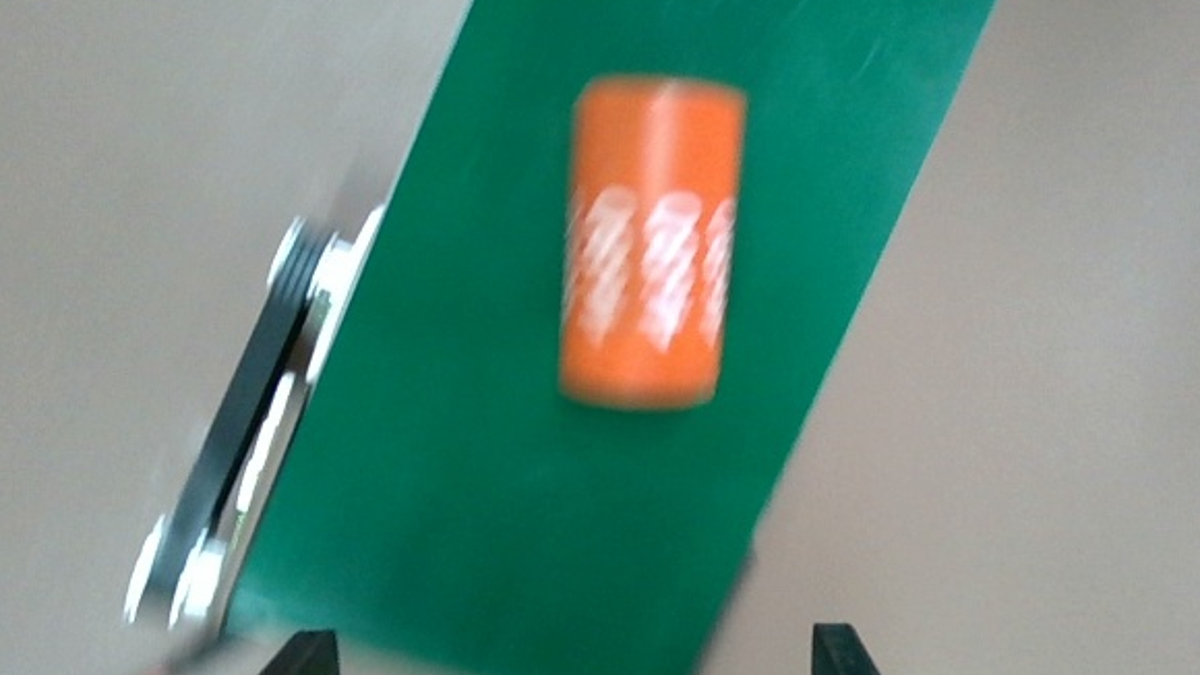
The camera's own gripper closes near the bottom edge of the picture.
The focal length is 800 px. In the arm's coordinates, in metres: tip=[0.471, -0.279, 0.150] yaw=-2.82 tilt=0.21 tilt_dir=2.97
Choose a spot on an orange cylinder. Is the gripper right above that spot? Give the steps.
Orange cylinder: at (654, 239)
Spot straight below the gripper: (544, 487)
Error right in the picture ≈ 0.032 m
Error up in the picture ≈ 0.078 m
Picture right, in the arm's axes = (cos(yaw), sin(yaw)) = (cos(-2.82), sin(-2.82)) = (-0.949, -0.316)
Picture up, in the arm's axes = (-sin(yaw), cos(yaw)) = (0.316, -0.949)
Move = error right × picture right + error up × picture up = 0.032 × (-0.949, -0.316) + 0.078 × (0.316, -0.949) = (-0.006, -0.084) m
Goal = tip + move = (0.471, -0.279) + (-0.006, -0.084) = (0.465, -0.363) m
Distance to move = √((-0.006)² + (-0.084)²) = 0.084 m
Lined up (within 0.02 m)? 0.084 ≥ 0.02, so no
